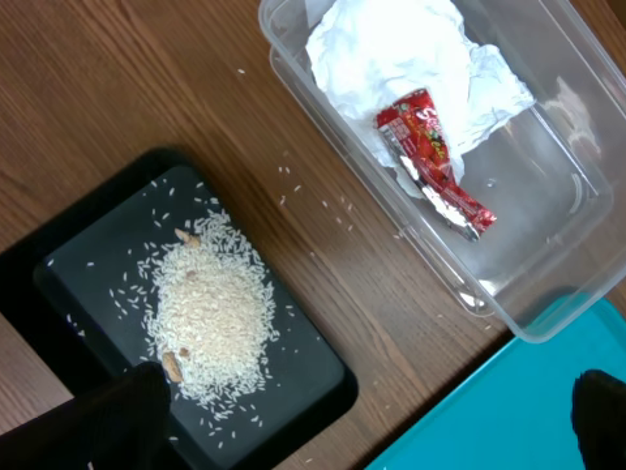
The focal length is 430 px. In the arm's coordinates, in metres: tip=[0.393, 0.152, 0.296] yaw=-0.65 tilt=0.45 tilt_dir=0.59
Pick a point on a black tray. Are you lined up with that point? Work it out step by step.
Black tray: pixel (54, 300)
Where the gripper would land: (322, 263)
Offset right in the picture ≈ -0.231 m
Offset up in the picture ≈ -0.031 m
Picture right, in the arm's axes = (cos(yaw), sin(yaw)) = (cos(-0.65), sin(-0.65)) = (0.796, -0.605)
Picture up, in the arm's axes = (-sin(yaw), cos(yaw)) = (0.605, 0.796)
Move = offset right × picture right + offset up × picture up = -0.231 × (0.796, -0.605) + (-0.031) × (0.605, 0.796) = (-0.203, 0.115) m
Target = tip + move = (0.393, 0.152) + (-0.203, 0.115) = (0.190, 0.267) m
Distance to move = √((-0.203)² + 0.115²) = 0.233 m
Lined up (within 0.02 m)? 0.233 ≥ 0.02, so no
